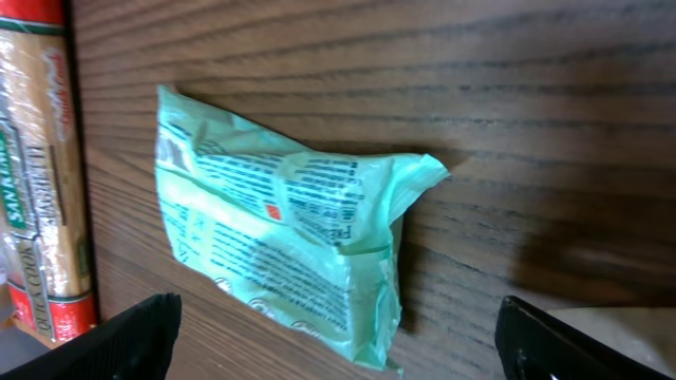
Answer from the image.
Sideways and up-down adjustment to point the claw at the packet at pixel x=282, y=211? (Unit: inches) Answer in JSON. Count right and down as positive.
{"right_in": -0.7, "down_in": -0.8}
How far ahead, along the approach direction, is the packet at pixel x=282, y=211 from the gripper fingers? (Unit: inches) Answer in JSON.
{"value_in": 1.0}
